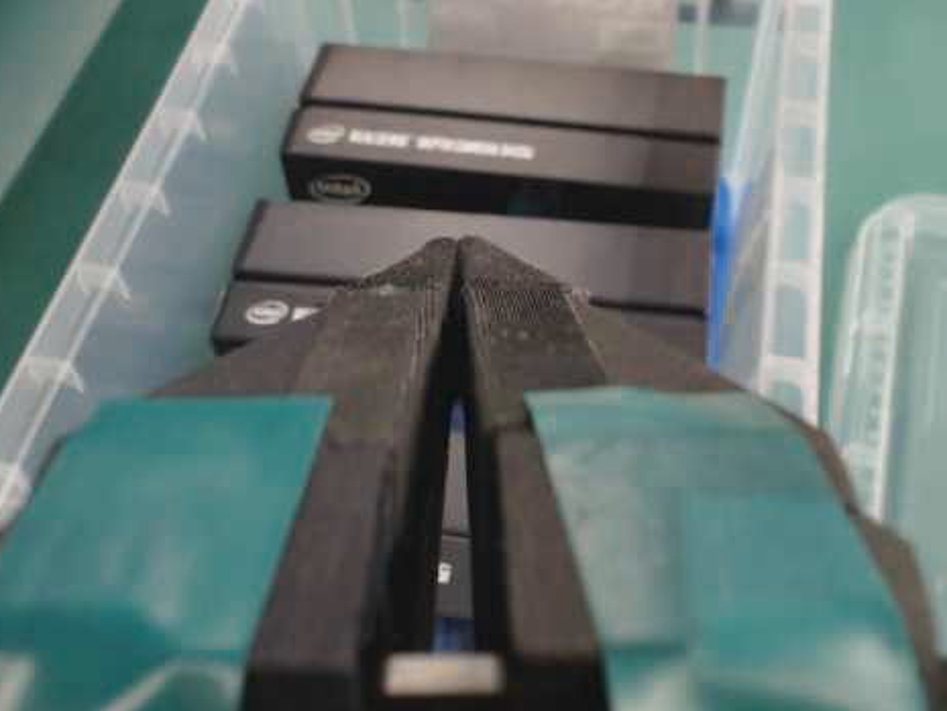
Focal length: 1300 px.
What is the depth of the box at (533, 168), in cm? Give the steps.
Actual span: about 13.7 cm
Opposite edges: (284, 151), (715, 181)
Apparent span = sqrt((715 - 284)^2 + (181 - 151)^2) = 432 px
Depth = focal length * actual span / apparent span = 1300 * 13.7 / 432 = 41.2 cm
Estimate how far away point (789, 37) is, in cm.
38.5
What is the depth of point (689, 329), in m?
0.370
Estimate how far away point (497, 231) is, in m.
0.396
